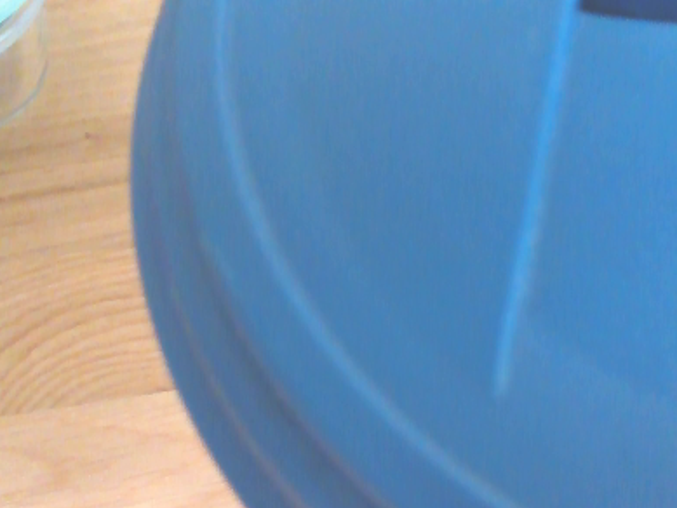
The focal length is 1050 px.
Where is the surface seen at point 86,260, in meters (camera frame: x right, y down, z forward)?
(-0.078, 0.002, 0.331)

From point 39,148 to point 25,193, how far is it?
17 mm

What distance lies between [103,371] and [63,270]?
0.120ft

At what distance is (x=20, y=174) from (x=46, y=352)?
6.3 cm

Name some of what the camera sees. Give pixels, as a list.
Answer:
- blue lid (613, 319)

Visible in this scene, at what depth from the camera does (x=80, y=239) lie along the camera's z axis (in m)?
0.34

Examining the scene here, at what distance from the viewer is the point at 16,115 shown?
35.5 cm

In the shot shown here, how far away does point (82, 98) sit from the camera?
35.9cm

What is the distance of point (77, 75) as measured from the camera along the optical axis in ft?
1.19

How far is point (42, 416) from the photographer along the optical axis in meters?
0.31

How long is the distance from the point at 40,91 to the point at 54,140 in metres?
0.02

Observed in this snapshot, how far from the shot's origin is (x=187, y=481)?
0.978 ft

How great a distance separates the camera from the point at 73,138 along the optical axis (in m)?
0.35

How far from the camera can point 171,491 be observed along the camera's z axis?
297 millimetres

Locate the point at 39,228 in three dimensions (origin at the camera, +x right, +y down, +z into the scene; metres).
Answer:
(-0.093, -0.008, 0.336)
